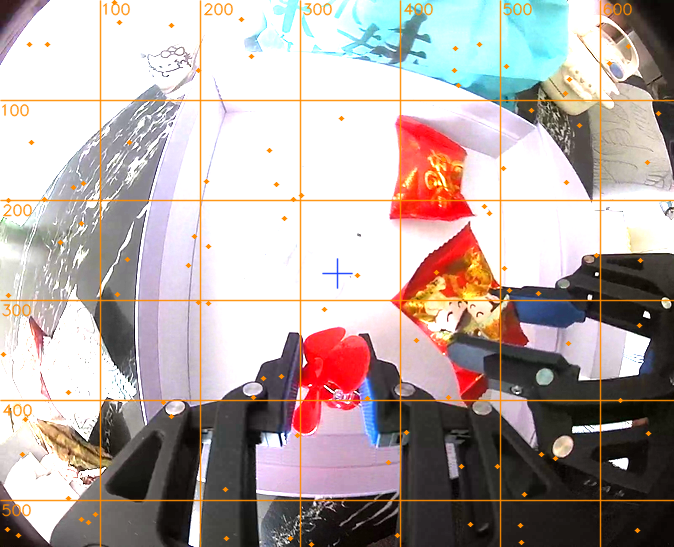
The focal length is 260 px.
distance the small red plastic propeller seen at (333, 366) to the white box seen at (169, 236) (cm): 9.8
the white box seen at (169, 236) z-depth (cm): 10.9
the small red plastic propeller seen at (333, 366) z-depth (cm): 10.0
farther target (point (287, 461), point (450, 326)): point (287, 461)
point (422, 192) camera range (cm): 13.7
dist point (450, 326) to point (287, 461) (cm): 13.8
